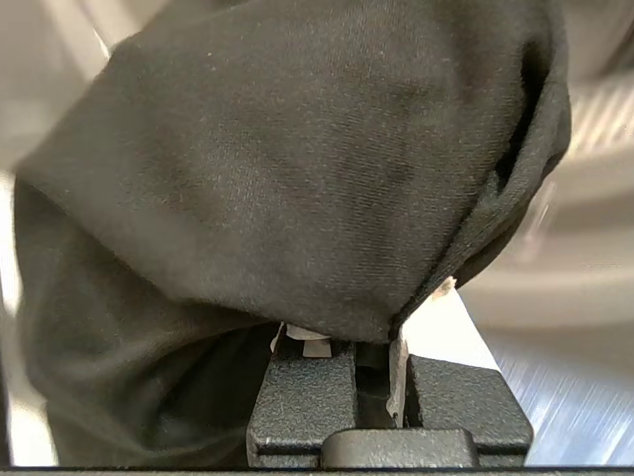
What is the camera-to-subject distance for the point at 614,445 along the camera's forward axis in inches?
10.47

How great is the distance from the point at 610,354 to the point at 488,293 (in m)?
0.079

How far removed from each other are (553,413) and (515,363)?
0.045 meters

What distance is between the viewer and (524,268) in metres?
0.253

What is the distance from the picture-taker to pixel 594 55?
0.216 m

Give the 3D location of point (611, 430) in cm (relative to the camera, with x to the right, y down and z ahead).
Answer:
(18.5, 12.1, 26.2)

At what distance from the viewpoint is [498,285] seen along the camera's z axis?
0.251 m

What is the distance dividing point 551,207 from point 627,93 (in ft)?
0.228

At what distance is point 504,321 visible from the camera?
9.87 inches

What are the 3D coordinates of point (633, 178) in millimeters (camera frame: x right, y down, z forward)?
(177, -33, 234)

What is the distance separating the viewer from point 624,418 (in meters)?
0.257

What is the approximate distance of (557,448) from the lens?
276mm

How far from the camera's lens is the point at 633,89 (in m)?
0.220

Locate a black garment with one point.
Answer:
(299, 185)
